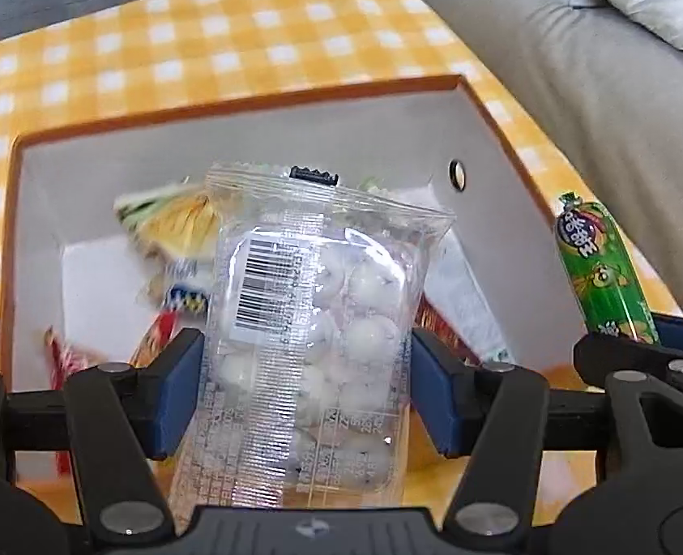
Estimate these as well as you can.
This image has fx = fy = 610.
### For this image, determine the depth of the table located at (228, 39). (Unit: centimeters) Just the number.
56

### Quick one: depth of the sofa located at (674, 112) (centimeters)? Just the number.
58

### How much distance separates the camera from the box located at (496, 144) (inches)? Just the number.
14

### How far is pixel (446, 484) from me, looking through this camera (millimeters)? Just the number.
341

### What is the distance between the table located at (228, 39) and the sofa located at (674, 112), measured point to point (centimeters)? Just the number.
49

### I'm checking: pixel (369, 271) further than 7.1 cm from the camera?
yes

